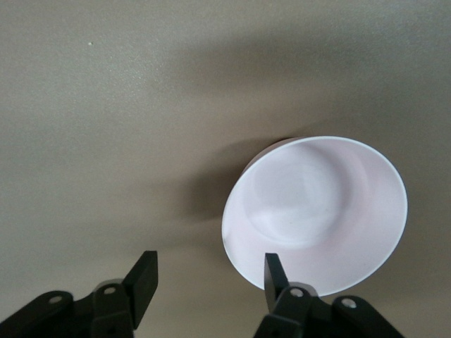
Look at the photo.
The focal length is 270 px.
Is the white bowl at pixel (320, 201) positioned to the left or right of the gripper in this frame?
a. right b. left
a. right
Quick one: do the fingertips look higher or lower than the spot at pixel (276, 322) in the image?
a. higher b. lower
a. higher
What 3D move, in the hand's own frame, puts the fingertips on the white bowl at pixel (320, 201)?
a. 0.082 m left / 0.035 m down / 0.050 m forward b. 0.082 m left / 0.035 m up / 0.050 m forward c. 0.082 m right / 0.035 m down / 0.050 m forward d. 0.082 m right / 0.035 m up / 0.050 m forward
d. 0.082 m right / 0.035 m up / 0.050 m forward
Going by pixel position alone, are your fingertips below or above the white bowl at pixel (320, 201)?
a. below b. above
a. below
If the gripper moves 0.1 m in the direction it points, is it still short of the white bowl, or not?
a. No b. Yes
a. No
